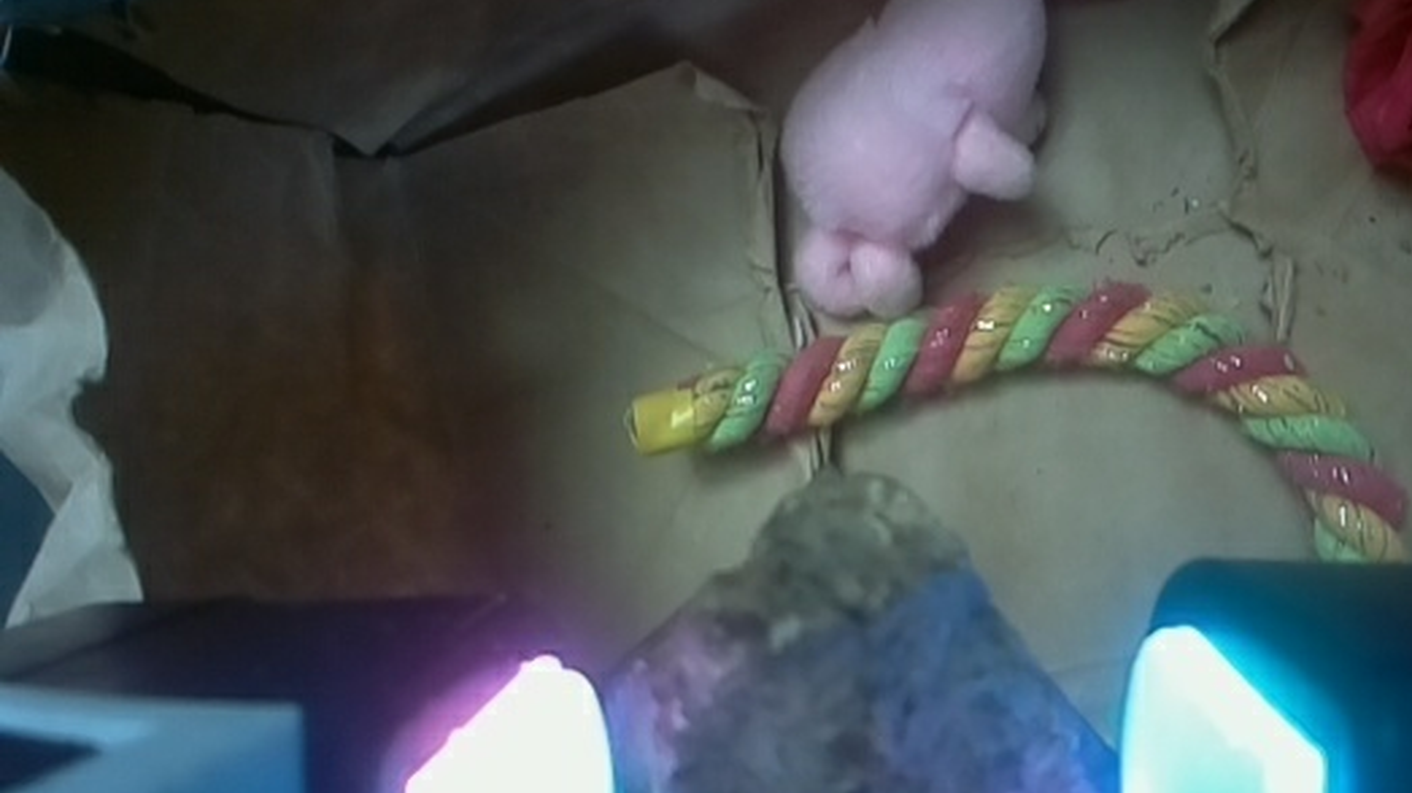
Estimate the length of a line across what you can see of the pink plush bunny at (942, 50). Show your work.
Actual span ≈ 3.9 cm
Edges: (886, 4), (1038, 130)
Apparent span = √((1038 - 886)² + (130 - 4)²) = 197 px
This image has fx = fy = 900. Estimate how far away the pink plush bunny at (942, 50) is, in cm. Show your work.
Distance from the camera = focal length · actual span / apparent span = 900 · 3.9 / 197 = 17.8 cm
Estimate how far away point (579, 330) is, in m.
0.21
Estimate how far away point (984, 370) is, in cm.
18.8
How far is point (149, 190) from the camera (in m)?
0.15
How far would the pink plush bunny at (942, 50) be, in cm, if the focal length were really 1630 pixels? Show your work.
Distance from the camera = focal length · actual span / apparent span = 1630 · 3.9 / 197 = 32.3 cm
